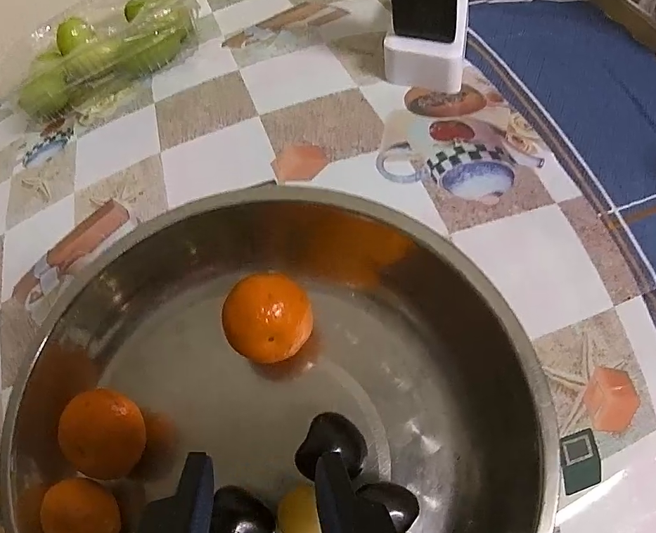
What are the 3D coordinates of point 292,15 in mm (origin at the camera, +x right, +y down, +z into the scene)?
(-20, -216, 322)

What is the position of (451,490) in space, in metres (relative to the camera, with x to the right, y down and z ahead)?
(0.052, 0.085, 0.149)

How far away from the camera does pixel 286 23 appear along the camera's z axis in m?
0.316

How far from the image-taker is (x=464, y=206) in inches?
8.37

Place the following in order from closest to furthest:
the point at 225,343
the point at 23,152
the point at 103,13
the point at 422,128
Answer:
1. the point at 225,343
2. the point at 422,128
3. the point at 23,152
4. the point at 103,13

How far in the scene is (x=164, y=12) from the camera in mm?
263

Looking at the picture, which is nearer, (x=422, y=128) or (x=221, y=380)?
(x=221, y=380)

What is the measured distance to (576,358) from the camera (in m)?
0.169

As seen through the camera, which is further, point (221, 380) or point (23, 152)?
point (23, 152)

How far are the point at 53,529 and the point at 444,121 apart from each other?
293 millimetres

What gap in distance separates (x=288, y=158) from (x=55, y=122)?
229 mm

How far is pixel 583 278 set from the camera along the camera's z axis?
18.6 centimetres

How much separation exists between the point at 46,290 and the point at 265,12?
0.289 metres

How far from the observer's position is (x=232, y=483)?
0.528 feet

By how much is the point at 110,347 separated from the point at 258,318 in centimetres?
8.6

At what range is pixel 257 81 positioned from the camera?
281 mm

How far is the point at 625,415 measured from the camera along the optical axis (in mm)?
153

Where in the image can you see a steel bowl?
(500, 311)
